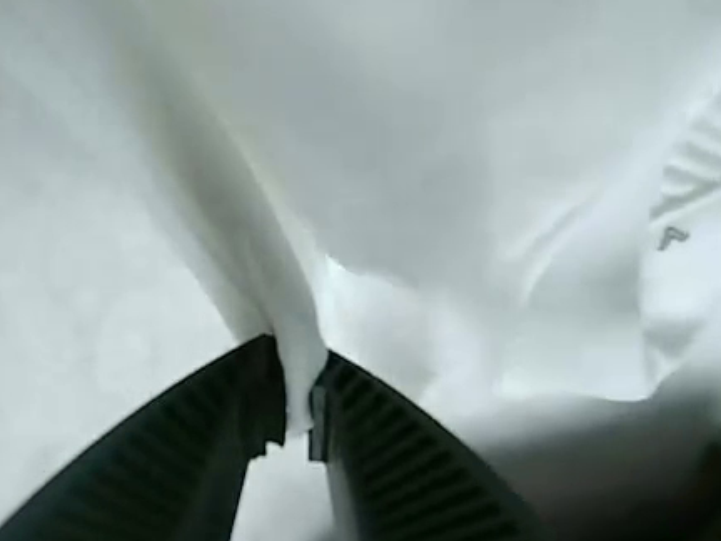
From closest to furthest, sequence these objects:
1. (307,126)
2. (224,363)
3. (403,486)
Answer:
(403,486), (224,363), (307,126)

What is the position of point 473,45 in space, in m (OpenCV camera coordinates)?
(0.021, -0.042, 0.143)

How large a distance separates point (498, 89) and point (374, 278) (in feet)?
0.149

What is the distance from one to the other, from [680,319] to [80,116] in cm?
13.2

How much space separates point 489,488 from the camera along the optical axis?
3.82 inches

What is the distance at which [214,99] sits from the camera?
147 mm

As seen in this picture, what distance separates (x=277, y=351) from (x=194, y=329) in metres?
0.046

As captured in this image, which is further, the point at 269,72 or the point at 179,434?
the point at 269,72

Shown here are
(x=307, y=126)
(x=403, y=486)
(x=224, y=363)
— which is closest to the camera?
(x=403, y=486)

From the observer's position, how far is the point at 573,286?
0.157 meters

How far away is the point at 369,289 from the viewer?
0.161m

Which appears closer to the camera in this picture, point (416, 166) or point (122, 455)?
point (122, 455)

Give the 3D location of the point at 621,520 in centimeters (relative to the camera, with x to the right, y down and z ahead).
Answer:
(6.7, 6.4, 19.8)

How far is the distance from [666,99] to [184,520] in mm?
112

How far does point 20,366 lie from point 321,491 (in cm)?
8.3

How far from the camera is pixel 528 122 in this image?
0.146 metres

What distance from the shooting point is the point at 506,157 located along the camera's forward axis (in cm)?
14.8

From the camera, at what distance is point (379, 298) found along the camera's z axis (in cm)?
16.2

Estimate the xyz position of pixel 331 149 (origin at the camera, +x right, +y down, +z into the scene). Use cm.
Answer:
(-0.6, -2.4, 15.0)

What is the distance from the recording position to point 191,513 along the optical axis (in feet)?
0.298

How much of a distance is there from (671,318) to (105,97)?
4.93 inches

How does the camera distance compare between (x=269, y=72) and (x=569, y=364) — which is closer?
(x=269, y=72)

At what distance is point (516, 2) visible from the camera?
13.9 cm
